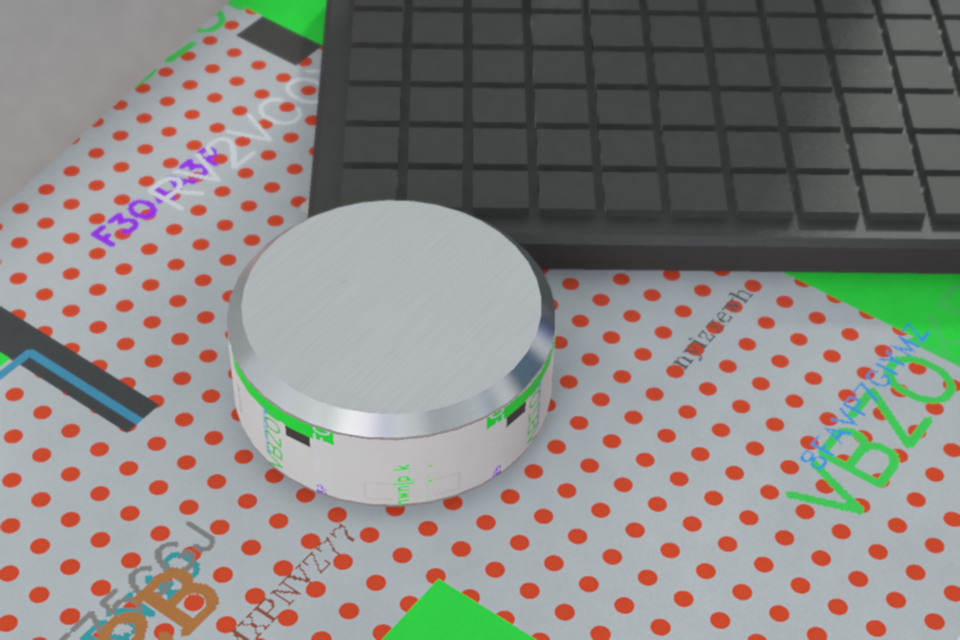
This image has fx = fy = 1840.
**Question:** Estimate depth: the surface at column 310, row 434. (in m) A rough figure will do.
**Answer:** About 0.45 m.

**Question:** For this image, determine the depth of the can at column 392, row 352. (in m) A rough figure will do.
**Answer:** About 0.46 m.

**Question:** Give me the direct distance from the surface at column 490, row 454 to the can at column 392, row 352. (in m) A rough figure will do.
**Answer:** About 0.04 m.

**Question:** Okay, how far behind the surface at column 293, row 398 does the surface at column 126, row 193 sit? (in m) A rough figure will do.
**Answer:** About 0.10 m.

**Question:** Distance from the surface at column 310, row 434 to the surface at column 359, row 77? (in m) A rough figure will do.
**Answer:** About 0.15 m.

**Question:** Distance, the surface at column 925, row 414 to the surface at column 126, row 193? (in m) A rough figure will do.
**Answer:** About 0.24 m.

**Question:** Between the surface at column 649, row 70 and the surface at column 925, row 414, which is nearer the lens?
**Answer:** The surface at column 925, row 414.

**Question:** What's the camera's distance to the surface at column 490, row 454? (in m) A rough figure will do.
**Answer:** About 0.46 m.

